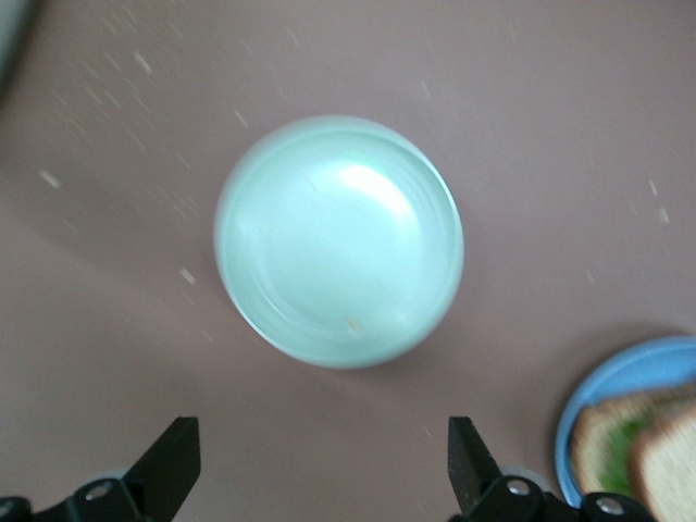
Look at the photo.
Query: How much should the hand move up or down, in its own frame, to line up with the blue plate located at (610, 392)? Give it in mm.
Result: Move 64 mm down.
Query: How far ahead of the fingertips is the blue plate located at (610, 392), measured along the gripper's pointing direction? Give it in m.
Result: I'd say 0.19 m.
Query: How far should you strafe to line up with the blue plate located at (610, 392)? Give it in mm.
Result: From here, 234 mm to the right.
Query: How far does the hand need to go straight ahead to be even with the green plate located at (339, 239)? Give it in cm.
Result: 21 cm from the fingertips.
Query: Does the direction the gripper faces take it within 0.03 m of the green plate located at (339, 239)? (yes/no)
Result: No
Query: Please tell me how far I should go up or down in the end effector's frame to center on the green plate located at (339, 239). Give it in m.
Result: It's 0.07 m up in the gripper's frame.
